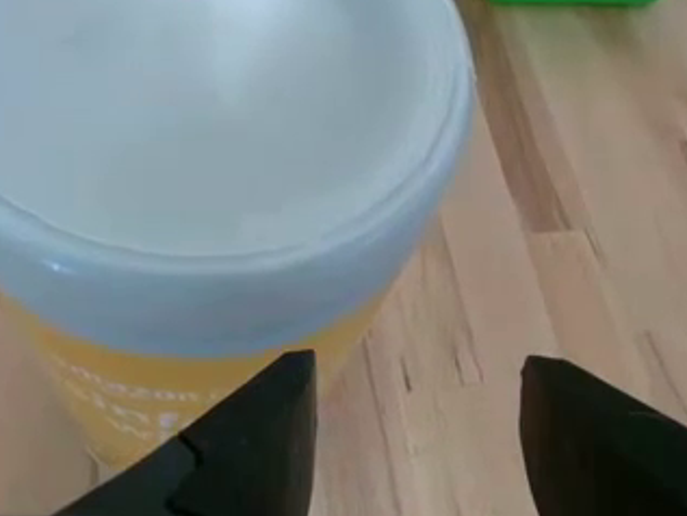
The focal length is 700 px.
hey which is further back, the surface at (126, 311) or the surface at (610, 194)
the surface at (610, 194)

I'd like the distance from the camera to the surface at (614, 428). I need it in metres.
0.078 metres

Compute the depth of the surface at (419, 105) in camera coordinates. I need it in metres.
0.128 metres

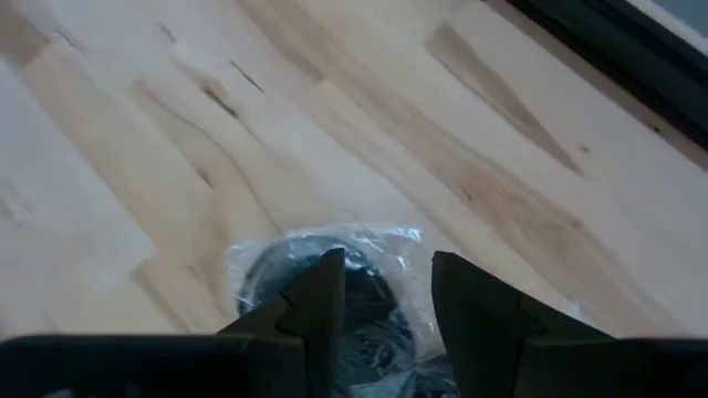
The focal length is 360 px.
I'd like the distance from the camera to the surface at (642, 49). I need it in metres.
0.167 metres

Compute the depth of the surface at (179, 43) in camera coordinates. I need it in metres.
0.215 metres

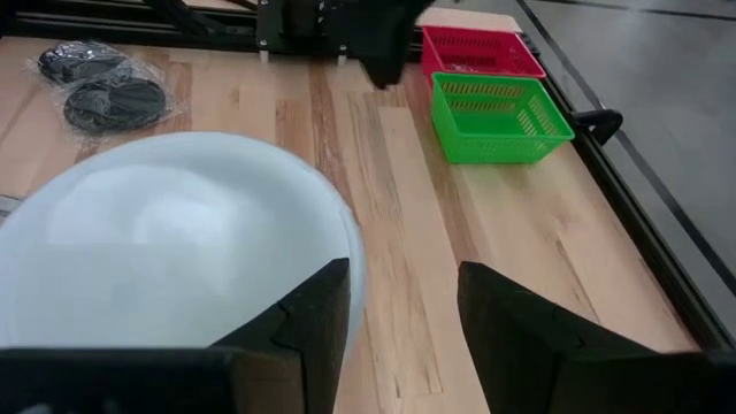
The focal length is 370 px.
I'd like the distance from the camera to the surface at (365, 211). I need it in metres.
0.392 metres

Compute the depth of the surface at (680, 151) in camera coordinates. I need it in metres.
2.095 metres

